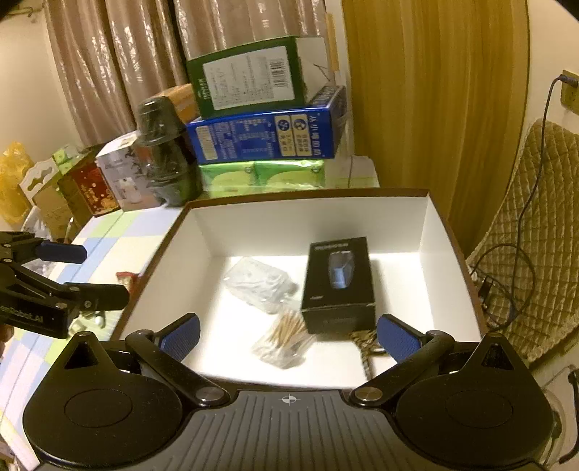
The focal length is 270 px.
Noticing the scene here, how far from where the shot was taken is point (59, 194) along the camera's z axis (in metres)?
0.941

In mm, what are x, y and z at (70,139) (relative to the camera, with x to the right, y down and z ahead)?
(-1688, -872, 1468)

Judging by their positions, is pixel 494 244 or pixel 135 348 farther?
pixel 494 244

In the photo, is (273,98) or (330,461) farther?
(273,98)

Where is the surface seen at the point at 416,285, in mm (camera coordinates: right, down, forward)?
(178, 47, 342)

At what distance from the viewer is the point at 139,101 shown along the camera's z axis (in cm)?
129.6

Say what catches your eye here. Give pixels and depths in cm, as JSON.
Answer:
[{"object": "tray", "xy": [449, 246], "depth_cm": 25.1}, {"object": "razor box", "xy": [338, 280], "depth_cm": 29.8}]

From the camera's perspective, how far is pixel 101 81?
3.892ft

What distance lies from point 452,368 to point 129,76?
1847 mm

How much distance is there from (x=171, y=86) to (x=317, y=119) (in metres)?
1.354

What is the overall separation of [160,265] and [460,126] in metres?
0.714

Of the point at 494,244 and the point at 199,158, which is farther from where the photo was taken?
the point at 494,244

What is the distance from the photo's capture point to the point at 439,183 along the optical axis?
654mm

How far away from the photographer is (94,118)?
1.426 meters

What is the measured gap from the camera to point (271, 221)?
0.379 metres

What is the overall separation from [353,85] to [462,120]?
29.5 centimetres

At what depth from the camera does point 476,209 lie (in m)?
0.690

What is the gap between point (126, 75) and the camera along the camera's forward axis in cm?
116.1
